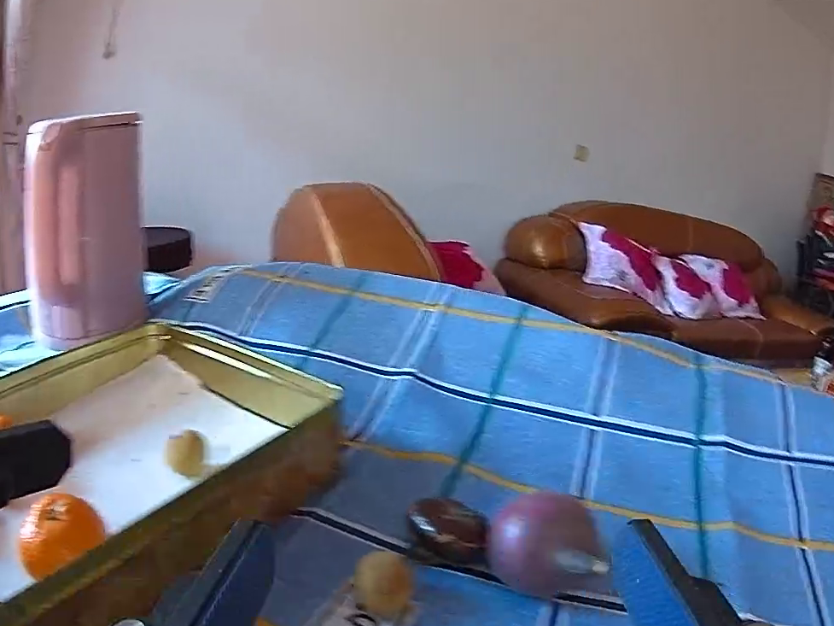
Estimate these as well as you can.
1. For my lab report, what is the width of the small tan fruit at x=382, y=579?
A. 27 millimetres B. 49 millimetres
A
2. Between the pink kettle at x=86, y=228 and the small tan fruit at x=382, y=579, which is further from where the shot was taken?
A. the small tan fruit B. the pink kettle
B
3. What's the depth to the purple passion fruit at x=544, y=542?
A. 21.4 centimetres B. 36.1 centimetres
A
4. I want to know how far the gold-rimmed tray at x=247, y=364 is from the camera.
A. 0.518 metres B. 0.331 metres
B
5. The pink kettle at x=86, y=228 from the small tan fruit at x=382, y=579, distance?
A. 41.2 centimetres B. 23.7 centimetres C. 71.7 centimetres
A
